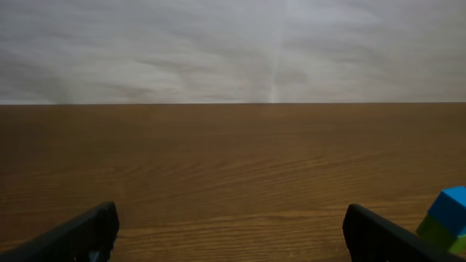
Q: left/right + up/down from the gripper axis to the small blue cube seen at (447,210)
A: right by 195mm, then down by 86mm
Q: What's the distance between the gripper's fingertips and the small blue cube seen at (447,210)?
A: ~236mm
